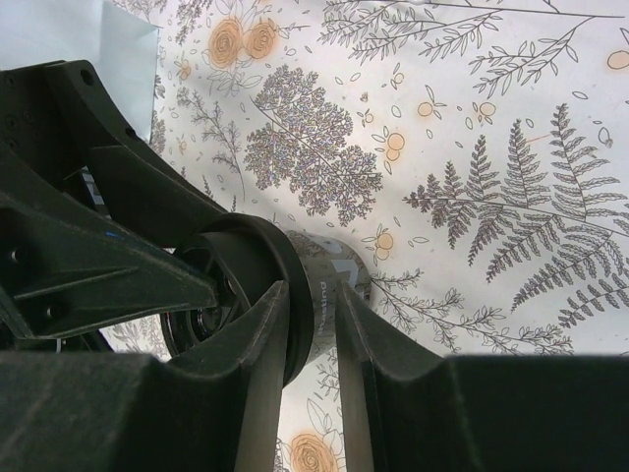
<question>Distance of pixel (609, 227) from the lens?</question>
<answer>The camera sees pixel (609, 227) at a depth of 17.3 cm.</answer>
<question>Let me know the depth of pixel (403, 248).</question>
<answer>The z-distance from the camera to pixel (403, 248) is 22.9 cm.</answer>
<question>Depth difference? pixel (455, 46) vs. pixel (148, 306).</question>
<answer>Pixel (455, 46) is farther from the camera than pixel (148, 306) by 4.0 cm.</answer>
<question>How far is pixel (338, 396) from where the picture was taken?</question>
<answer>The estimated depth of pixel (338, 396) from the camera is 25.6 cm.</answer>
<question>Can you tell how far pixel (208, 343) is from the camera?</question>
<answer>Looking through the camera, pixel (208, 343) is about 8.5 cm away.</answer>
<question>Range to pixel (352, 232)?</question>
<answer>The distance between the lens and pixel (352, 232) is 24.9 cm.</answer>
<question>Compute the norm of the vector from pixel (609, 227) to pixel (208, 343).</question>
<answer>Pixel (609, 227) and pixel (208, 343) sit about 18.2 cm from each other.</answer>
